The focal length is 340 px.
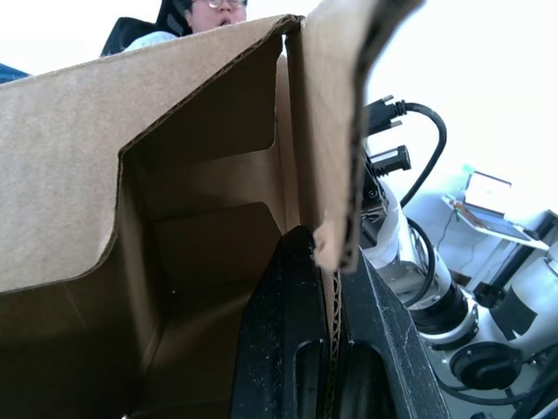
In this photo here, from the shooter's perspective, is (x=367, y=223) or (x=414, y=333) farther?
(x=367, y=223)

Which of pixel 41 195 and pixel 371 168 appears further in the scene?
pixel 371 168

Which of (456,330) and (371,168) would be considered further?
(456,330)

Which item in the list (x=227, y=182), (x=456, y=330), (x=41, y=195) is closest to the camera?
(x=41, y=195)

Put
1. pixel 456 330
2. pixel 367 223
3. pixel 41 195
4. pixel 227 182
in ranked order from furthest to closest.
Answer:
pixel 456 330, pixel 367 223, pixel 227 182, pixel 41 195

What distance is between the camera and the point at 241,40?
60 millimetres

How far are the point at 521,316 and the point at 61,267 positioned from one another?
0.377 metres

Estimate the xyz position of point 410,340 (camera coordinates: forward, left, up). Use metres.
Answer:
(0.063, -0.024, -0.025)

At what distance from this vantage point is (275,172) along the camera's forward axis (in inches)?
6.88

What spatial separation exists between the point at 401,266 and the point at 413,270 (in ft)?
0.049

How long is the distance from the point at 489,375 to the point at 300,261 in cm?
35.1

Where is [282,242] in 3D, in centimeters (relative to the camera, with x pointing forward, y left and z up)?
(8.0, -0.1, -0.8)

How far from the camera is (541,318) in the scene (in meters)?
0.304

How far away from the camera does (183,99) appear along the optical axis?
58 mm

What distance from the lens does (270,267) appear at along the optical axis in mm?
75

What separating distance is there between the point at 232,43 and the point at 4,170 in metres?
0.047

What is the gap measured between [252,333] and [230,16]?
108.7 centimetres

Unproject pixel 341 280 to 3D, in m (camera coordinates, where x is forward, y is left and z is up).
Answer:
(0.069, -0.012, -0.015)

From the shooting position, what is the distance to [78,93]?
0.062m

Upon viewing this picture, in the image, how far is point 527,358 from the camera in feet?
1.037

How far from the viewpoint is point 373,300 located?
0.067 metres

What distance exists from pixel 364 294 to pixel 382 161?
150mm

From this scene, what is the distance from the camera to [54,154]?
0.197 ft
